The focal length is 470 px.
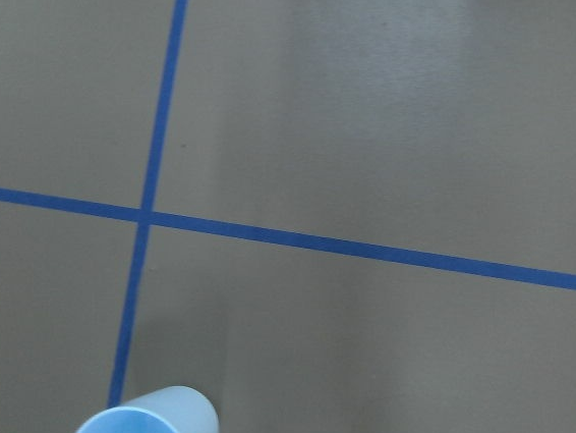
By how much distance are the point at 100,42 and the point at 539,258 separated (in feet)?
1.143

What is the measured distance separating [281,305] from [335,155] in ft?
0.363

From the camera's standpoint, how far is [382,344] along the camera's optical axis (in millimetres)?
316

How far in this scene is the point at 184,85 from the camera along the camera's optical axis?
344 mm

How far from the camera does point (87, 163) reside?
35.0 cm

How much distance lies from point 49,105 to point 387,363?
12.21 inches

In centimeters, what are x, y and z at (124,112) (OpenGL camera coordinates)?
(-12.1, 7.7, -34.9)

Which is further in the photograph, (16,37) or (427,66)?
(16,37)

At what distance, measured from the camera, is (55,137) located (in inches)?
13.97

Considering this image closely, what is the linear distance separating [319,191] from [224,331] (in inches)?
4.68

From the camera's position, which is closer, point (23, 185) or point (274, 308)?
point (274, 308)

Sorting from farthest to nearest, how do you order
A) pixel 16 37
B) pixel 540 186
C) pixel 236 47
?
pixel 16 37, pixel 236 47, pixel 540 186

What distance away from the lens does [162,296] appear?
0.337m

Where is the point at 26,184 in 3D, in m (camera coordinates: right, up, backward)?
(-0.196, 0.024, -0.355)

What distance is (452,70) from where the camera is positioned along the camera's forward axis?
0.320 meters

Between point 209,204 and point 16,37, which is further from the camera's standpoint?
point 16,37

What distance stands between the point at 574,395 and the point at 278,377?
0.633 ft

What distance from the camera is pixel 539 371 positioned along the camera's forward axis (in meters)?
0.302

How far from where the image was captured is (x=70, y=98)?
0.355 metres

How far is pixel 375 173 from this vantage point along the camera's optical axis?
323 millimetres

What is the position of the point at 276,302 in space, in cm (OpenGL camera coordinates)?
(-0.8, -6.0, -32.7)

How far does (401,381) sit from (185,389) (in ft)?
0.478

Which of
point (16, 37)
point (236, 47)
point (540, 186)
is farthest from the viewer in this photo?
point (16, 37)
